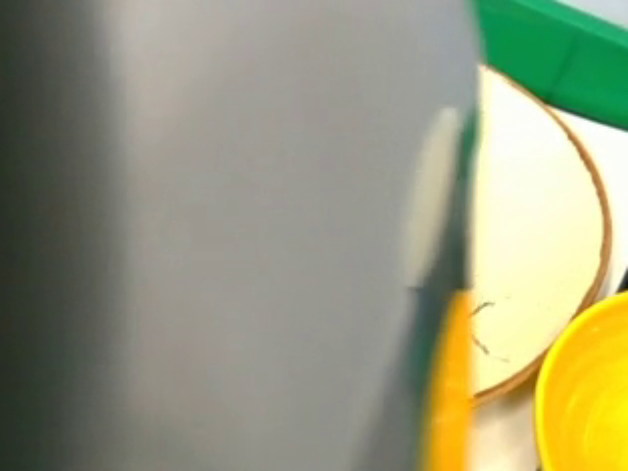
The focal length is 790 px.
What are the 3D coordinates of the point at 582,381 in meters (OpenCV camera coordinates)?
(0.098, 0.054, 0.290)

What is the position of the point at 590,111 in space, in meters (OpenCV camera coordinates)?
(0.131, -0.058, 0.394)

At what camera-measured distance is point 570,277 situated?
32.7 centimetres

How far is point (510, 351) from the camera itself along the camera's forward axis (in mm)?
306

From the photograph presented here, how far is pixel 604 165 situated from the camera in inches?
14.74

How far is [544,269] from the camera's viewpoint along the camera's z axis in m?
0.332

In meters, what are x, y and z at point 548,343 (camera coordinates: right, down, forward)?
(0.089, 0.042, 0.304)

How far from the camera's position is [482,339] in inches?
12.38

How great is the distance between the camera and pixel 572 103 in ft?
1.300

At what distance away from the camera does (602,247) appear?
0.334 metres

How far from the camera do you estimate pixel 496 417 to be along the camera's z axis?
0.302 metres

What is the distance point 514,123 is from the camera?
0.376 m

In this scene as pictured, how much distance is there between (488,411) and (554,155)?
0.126 metres
